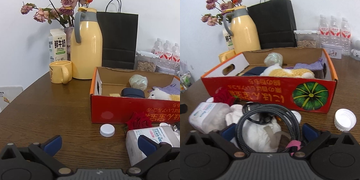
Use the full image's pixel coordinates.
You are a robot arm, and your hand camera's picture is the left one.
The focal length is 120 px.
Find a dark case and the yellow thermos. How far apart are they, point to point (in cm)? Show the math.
Dark case: pixel (133, 92), depth: about 33.4 cm
Yellow thermos: pixel (86, 43), depth: about 40.9 cm
Gap across the image: about 25.0 cm
Depth gap = 40.9 - 33.4 = 7.5 cm
Distance = sqrt(gap across the image^2 + depth gap^2) = sqrt(25.0^2 + 7.5^2) = 26.1 cm
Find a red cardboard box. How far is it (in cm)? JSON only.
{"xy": [141, 111], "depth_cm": 23.8}
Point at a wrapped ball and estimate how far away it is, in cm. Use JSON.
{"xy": [138, 81], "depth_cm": 37.2}
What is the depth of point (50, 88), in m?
0.415
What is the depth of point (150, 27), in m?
0.541
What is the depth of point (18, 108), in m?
0.300
